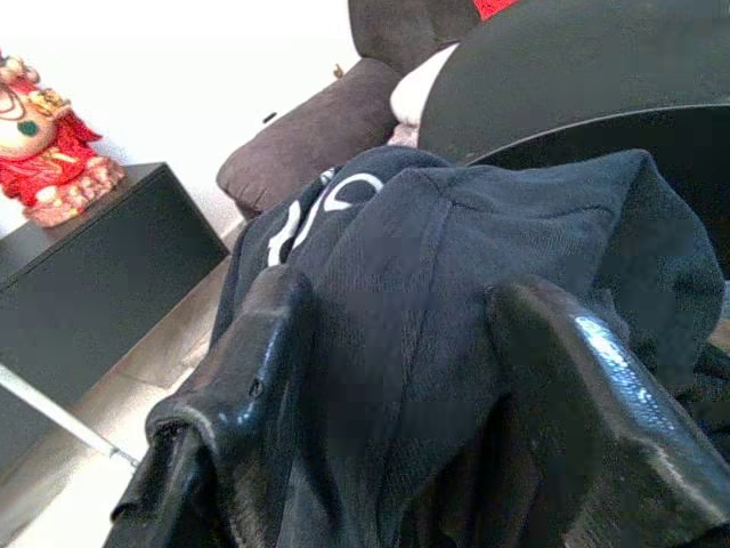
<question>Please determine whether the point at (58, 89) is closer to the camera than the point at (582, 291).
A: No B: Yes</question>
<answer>A: No</answer>
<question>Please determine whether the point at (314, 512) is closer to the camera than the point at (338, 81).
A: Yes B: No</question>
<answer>A: Yes</answer>
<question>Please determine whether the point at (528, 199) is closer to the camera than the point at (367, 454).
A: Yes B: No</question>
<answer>B: No</answer>
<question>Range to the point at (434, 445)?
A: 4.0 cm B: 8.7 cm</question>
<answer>B: 8.7 cm</answer>
